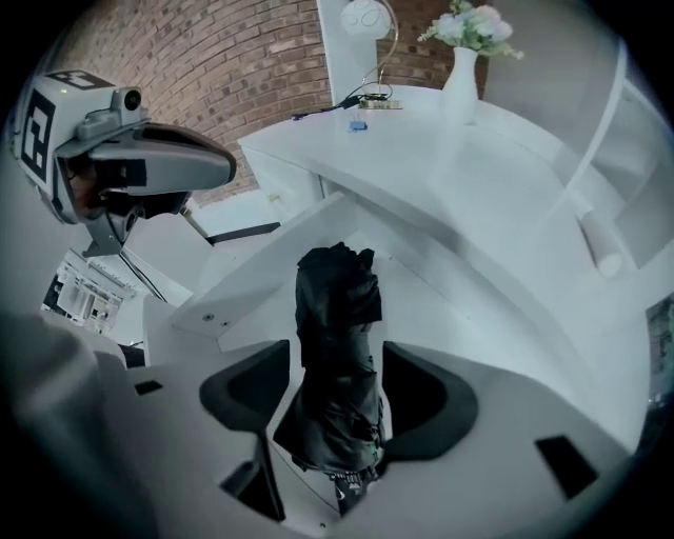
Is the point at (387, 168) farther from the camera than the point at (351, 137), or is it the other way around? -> point at (351, 137)
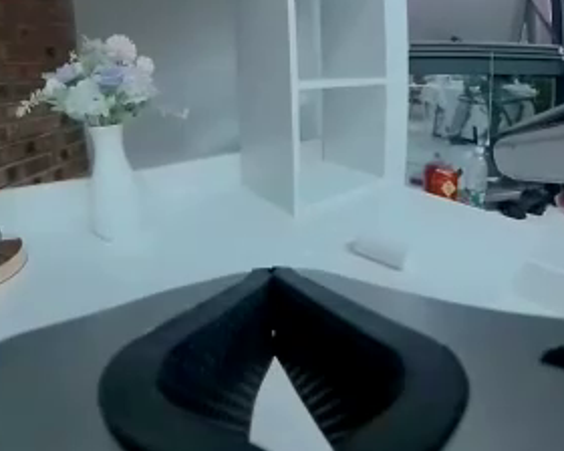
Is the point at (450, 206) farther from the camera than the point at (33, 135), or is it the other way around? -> point at (33, 135)
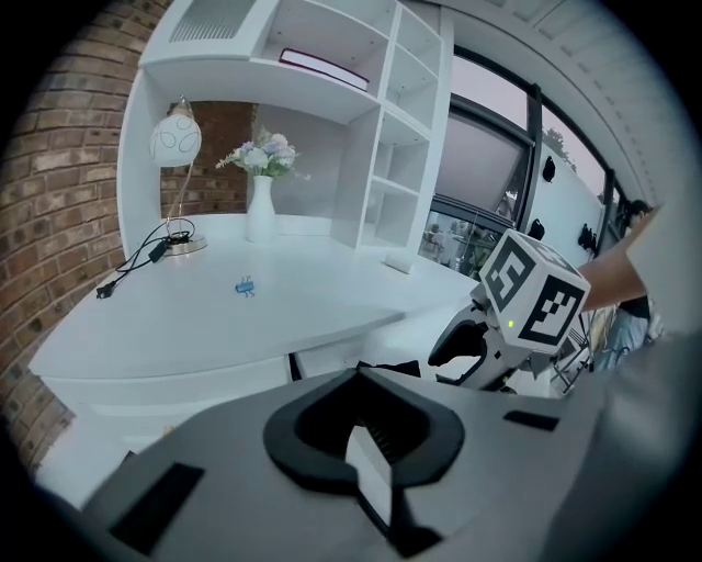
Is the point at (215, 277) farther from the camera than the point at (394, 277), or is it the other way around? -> point at (394, 277)
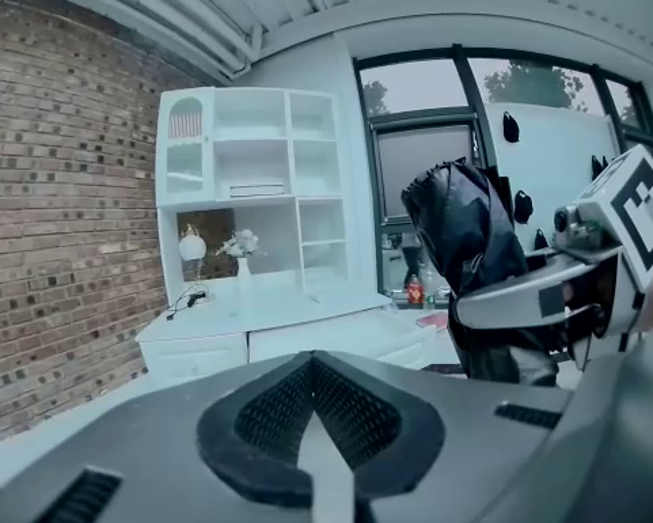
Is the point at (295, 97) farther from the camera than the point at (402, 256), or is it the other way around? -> point at (402, 256)
